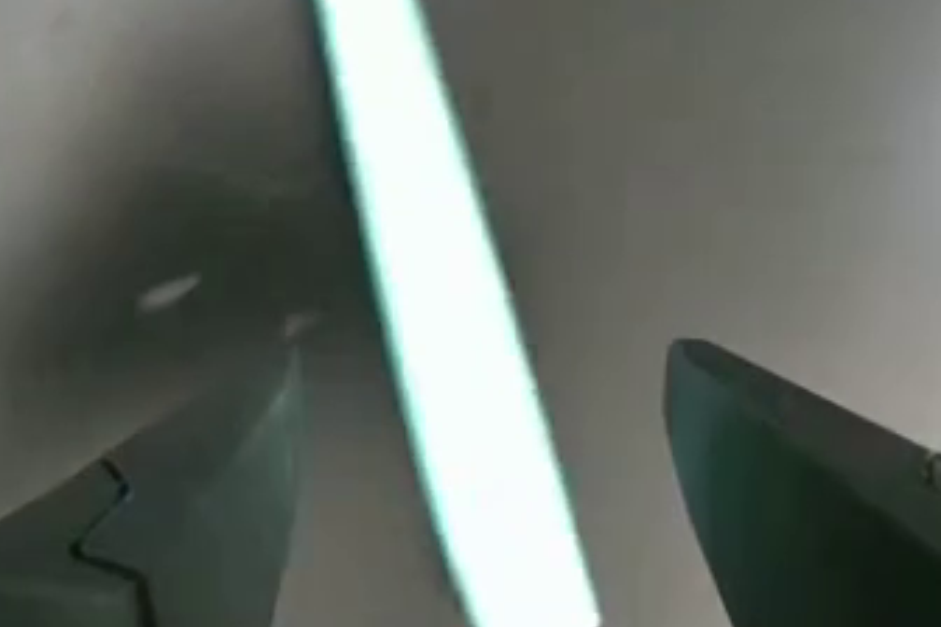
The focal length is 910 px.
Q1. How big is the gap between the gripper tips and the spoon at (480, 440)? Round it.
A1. roughly 0.04 metres

